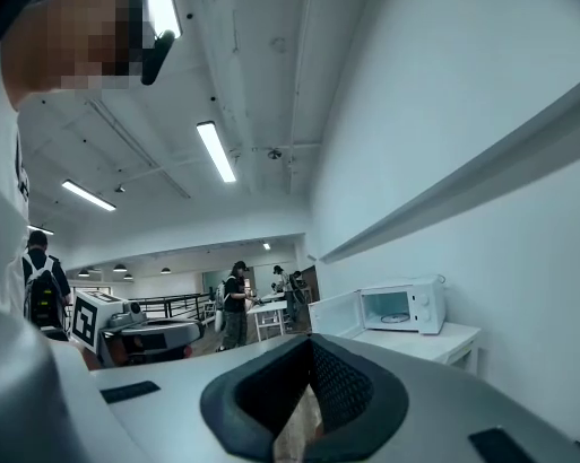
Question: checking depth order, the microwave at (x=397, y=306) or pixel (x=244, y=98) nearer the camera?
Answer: Pretty sure it's the microwave at (x=397, y=306).

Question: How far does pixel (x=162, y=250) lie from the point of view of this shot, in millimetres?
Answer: That's 3473 millimetres.

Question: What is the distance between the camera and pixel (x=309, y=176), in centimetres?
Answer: Roughly 338.3 centimetres from the viewpoint.

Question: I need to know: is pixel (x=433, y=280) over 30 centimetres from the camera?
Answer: Yes

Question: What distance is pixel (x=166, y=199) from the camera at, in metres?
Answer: Depth: 3.803 metres.

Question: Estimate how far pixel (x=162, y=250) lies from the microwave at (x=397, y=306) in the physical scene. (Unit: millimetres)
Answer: About 4416 millimetres.

